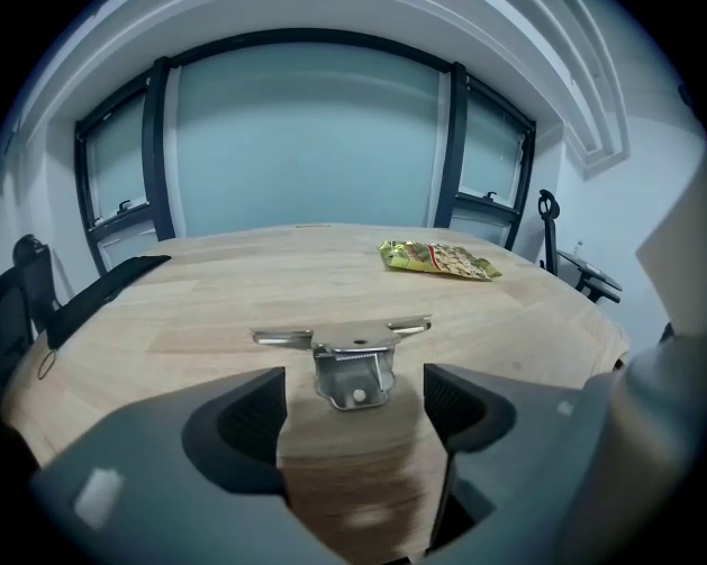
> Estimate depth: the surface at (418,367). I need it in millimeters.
120 millimeters.
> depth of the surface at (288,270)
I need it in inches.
10.0 inches.
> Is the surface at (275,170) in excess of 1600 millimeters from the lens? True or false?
False.
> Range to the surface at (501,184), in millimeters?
962 millimeters.
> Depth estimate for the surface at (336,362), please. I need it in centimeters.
10.2 centimeters.
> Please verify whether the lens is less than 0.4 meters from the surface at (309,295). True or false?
True.
